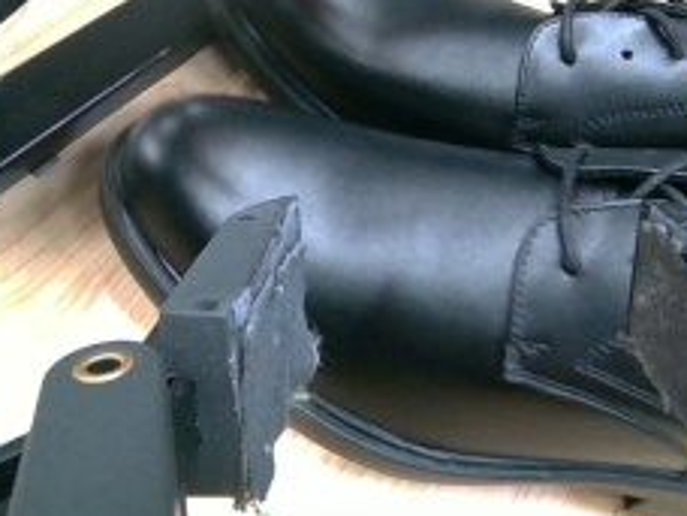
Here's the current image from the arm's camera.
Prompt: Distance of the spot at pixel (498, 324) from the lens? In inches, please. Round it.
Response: It's roughly 7 in from the lens.

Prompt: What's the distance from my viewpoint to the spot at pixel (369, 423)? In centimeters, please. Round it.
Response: Roughly 20 cm.

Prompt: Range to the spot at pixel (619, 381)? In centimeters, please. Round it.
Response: I'd estimate 18 cm.

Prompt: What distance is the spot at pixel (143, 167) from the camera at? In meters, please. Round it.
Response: The depth is 0.19 m.

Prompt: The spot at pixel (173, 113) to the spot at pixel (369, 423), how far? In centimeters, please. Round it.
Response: Estimated: 11 cm.

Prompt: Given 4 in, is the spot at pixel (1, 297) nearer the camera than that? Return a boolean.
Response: false

